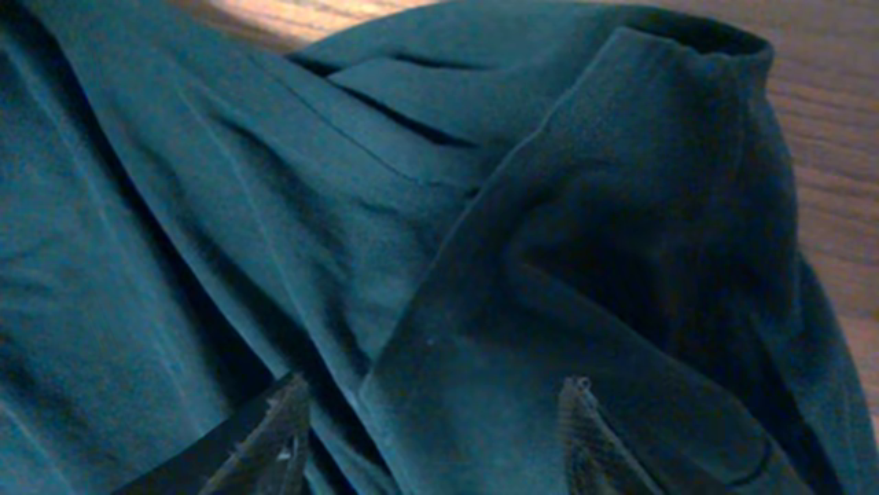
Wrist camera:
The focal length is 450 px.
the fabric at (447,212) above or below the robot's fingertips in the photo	above
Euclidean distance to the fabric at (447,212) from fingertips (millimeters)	73
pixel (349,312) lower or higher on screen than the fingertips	higher
